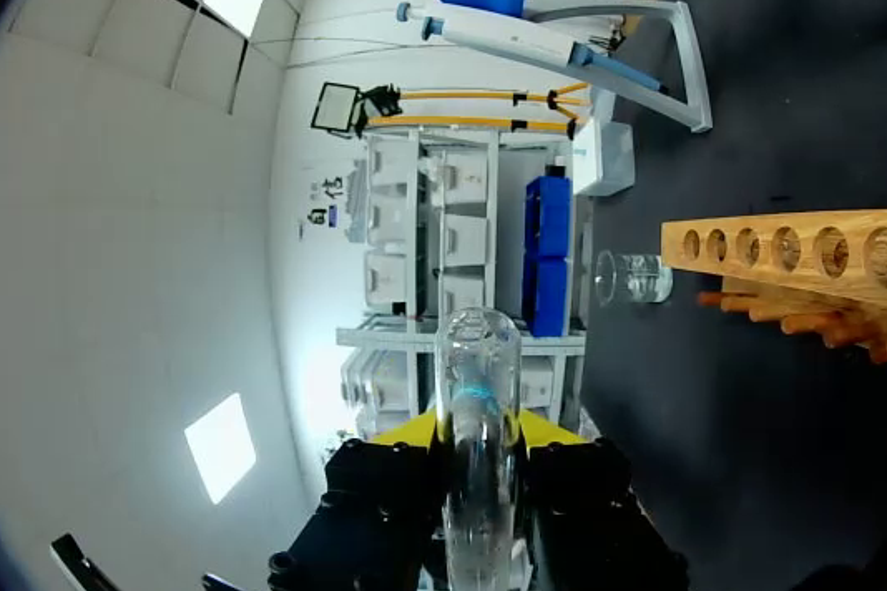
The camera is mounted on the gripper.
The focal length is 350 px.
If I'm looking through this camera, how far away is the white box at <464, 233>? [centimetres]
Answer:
173.8 cm
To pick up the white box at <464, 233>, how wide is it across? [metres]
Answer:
0.218 m
